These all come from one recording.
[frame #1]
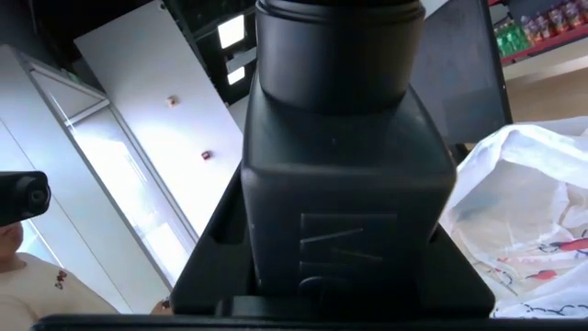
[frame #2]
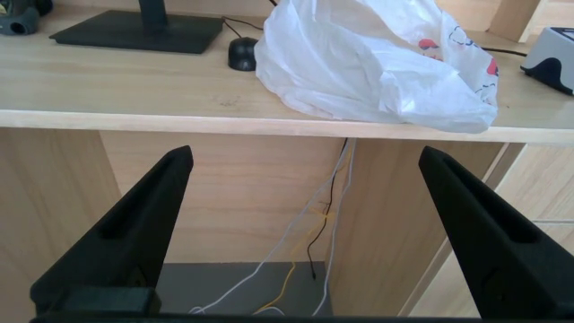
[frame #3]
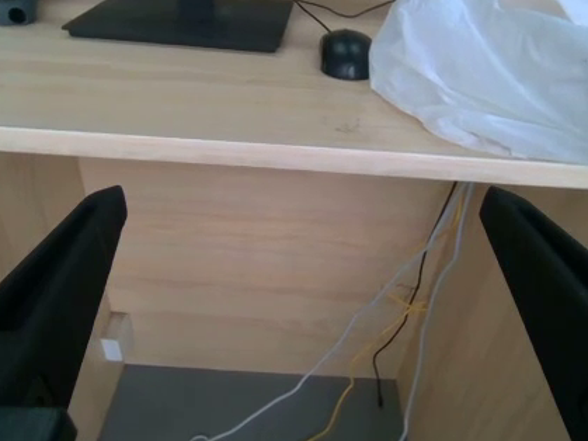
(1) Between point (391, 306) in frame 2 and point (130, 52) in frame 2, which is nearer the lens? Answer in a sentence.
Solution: Point (130, 52) in frame 2 is closest.
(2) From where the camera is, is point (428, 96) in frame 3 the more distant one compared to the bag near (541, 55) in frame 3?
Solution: yes
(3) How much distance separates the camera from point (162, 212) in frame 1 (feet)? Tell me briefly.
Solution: Estimated at 11.4ft.
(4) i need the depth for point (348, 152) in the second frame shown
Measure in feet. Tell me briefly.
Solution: Somewhere near 2.6ft.
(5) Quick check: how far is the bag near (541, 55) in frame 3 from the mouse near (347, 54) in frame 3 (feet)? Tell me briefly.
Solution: Somewhere around 0.6ft.
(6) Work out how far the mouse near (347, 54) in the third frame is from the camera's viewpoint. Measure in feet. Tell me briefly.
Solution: Roughly 1.4ft.
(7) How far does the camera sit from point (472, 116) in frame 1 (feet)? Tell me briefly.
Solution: Looks like 2.0ft.
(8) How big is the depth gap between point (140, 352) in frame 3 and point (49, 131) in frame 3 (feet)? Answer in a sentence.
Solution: That's about 2.5ft.
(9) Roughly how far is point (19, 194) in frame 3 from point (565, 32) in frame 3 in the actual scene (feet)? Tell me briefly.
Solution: About 2.1ft apart.
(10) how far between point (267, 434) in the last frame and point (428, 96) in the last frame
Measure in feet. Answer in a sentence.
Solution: It's about 2.9ft.
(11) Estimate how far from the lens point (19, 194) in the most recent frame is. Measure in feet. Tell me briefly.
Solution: Estimated at 2.0ft.
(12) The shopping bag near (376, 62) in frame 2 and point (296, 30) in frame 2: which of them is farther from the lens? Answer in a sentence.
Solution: Point (296, 30) in frame 2 is the more distant one.
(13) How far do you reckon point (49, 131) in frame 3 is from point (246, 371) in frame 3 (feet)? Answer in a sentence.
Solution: That's roughly 2.9ft.
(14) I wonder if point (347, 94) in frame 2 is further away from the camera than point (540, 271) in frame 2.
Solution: yes
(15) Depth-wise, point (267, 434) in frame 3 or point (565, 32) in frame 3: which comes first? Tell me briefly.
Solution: Should be point (565, 32) in frame 3.
